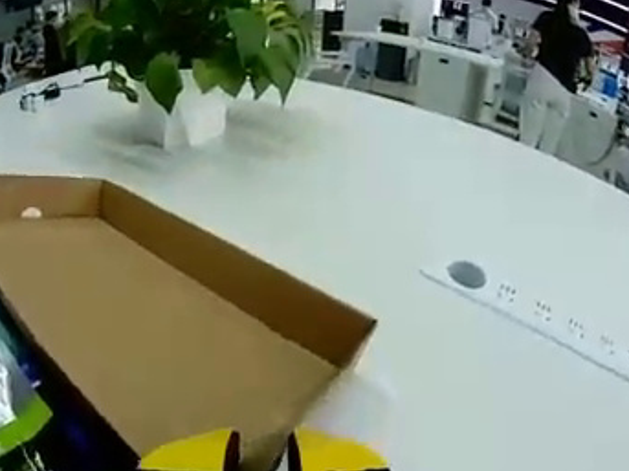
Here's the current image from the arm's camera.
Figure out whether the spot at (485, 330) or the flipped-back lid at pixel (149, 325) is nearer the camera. the flipped-back lid at pixel (149, 325)
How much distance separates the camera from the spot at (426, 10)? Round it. roughly 473 cm
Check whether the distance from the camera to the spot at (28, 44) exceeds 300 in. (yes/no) no
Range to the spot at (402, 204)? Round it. roughly 46 cm
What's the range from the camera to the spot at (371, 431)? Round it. roughly 22 cm
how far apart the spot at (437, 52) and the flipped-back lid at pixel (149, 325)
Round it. roughly 300 cm
